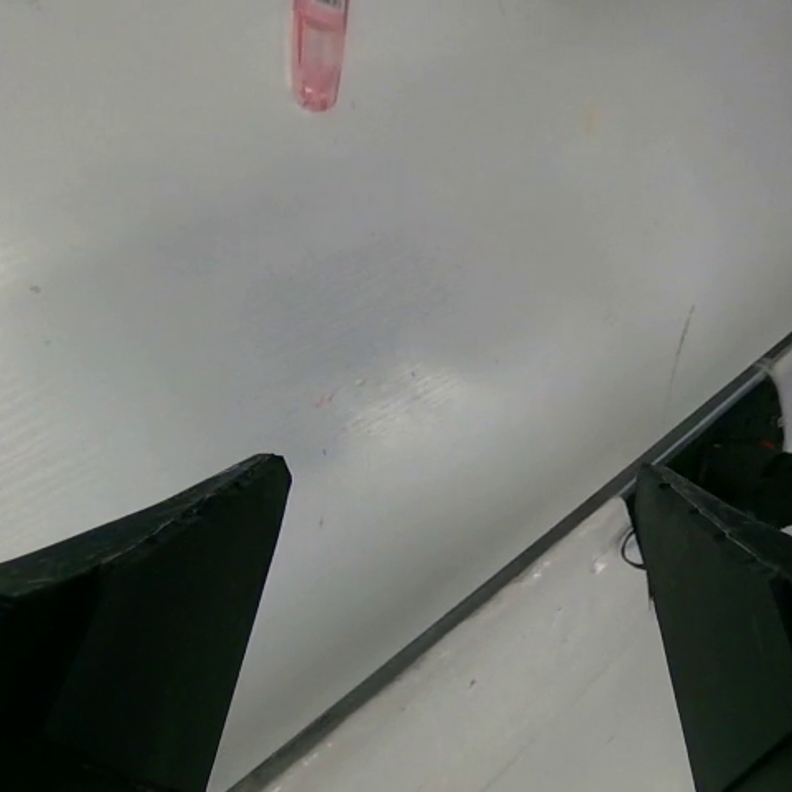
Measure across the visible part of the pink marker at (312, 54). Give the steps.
True size ≈ 2.4 cm
Endpoints: (292, 54), (342, 56)
Size in pixels = √((342 - 292)² + (56 - 54)²) = 50 px
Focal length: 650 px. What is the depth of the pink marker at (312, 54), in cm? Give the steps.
Distance from the camera = focal length · true size / size in pixels = 650 · 2.4 / 50 = 31.2 cm
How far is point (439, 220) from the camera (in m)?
0.373
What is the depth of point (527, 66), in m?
0.387
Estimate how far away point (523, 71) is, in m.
0.387
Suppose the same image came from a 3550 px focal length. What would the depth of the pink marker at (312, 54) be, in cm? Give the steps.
Distance from the camera = focal length · true size / size in pixels = 3550 · 2.4 / 50 = 170.4 cm
